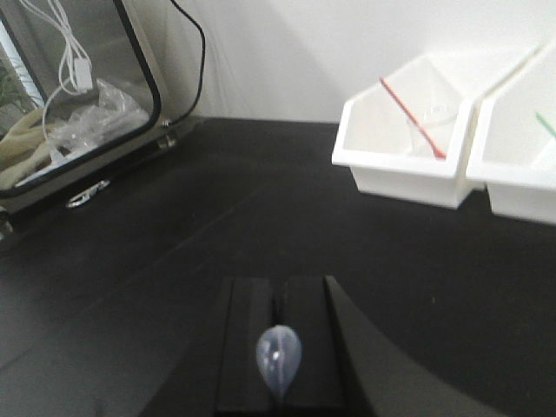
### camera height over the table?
Approximately 0.262m.

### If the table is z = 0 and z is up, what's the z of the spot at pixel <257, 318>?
Approximately 0.199m.

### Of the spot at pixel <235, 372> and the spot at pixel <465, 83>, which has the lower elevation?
The spot at pixel <465, 83>.

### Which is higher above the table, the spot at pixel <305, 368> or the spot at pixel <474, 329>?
The spot at pixel <305, 368>.

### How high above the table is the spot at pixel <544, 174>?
Approximately 0.059m.

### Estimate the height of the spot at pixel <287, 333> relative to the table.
Approximately 0.199m.

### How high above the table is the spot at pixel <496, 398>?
Approximately 0.000m.

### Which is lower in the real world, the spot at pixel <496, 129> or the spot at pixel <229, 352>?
The spot at pixel <496, 129>.

